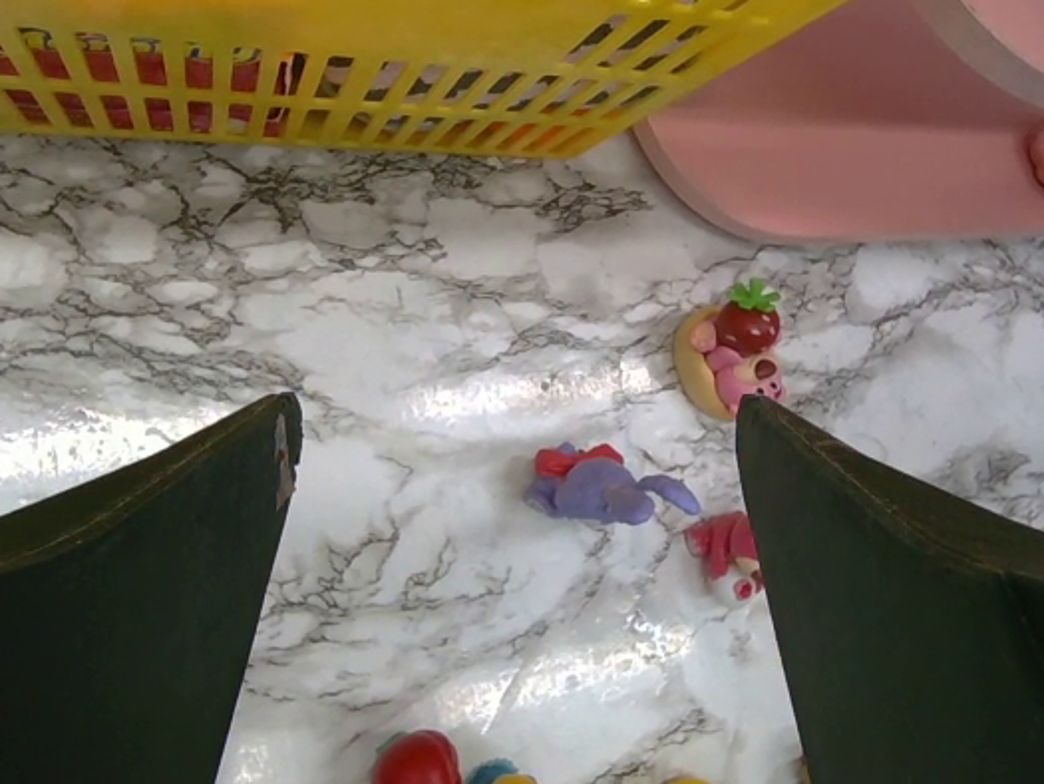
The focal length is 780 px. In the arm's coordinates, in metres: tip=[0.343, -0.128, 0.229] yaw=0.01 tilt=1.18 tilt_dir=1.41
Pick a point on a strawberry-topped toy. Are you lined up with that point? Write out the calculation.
Strawberry-topped toy: pixel (726, 361)
Going straight down, the gripper lands at: (345, 482)
Offset right in the picture ≈ 0.178 m
Offset up in the picture ≈ 0.062 m
Picture right, in the arm's axes = (cos(yaw), sin(yaw)) = (cos(0.01), sin(0.01)) = (1.000, 0.010)
Picture up, in the arm's axes = (-sin(yaw), cos(yaw)) = (-0.010, 1.000)
Move = offset right * picture right + offset up * picture up = 0.178 * (1.000, 0.010) + 0.062 * (-0.010, 1.000) = (0.177, 0.064) m
Goal = tip + move = (0.343, -0.128) + (0.177, 0.064) = (0.520, -0.064) m
Distance to move = sqrt(0.177^2 + 0.064^2) = 0.188 m
Lined up (within 0.02 m)? 0.188 >= 0.02, so no
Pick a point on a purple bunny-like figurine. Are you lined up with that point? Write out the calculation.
Purple bunny-like figurine: pixel (579, 484)
Going straight down, the gripper lands at: (345, 482)
Offset right in the picture ≈ 0.090 m
Offset up in the picture ≈ -0.001 m
Picture right, in the arm's axes = (cos(yaw), sin(yaw)) = (cos(0.01), sin(0.01)) = (1.000, 0.010)
Picture up, in the arm's axes = (-sin(yaw), cos(yaw)) = (-0.010, 1.000)
Move = offset right * picture right + offset up * picture up = 0.090 * (1.000, 0.010) + (-0.001) * (-0.010, 1.000) = (0.090, 0.000) m
Goal = tip + move = (0.343, -0.128) + (0.090, 0.000) = (0.433, -0.128) m
Distance to move = sqrt(0.090^2 + 0.000^2) = 0.090 m
Lined up (within 0.02 m)? 0.090 >= 0.02, so no
